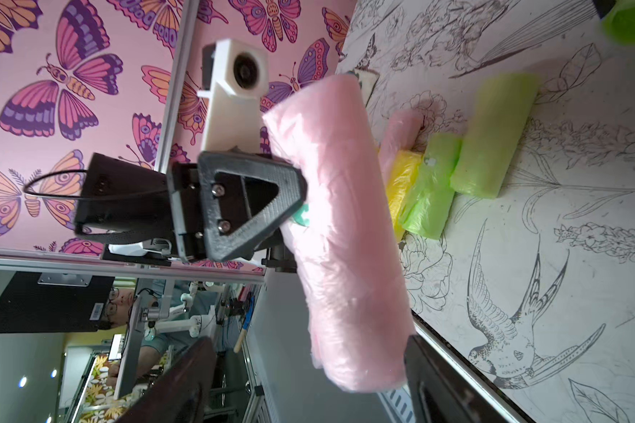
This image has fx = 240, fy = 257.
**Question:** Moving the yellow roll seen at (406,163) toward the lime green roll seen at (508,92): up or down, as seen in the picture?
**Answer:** up

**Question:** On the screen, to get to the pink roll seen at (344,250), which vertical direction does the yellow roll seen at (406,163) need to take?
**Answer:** down

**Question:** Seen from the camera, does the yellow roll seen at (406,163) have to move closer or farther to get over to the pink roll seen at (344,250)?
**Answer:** closer

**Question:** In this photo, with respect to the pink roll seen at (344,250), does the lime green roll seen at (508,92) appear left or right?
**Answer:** right

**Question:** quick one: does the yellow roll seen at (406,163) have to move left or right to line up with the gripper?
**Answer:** left

